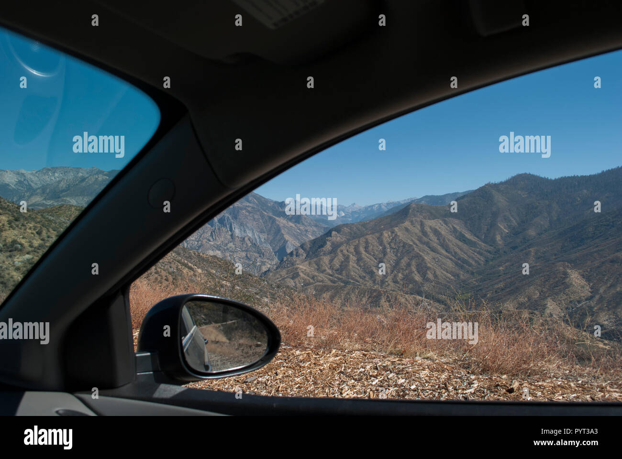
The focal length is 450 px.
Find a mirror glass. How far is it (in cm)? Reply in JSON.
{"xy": [220, 336], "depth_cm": 77.3}
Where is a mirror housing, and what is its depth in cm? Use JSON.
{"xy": [186, 338], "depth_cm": 67.1}
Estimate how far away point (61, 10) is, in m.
0.461
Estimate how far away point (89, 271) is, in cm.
58.5
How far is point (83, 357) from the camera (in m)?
0.631
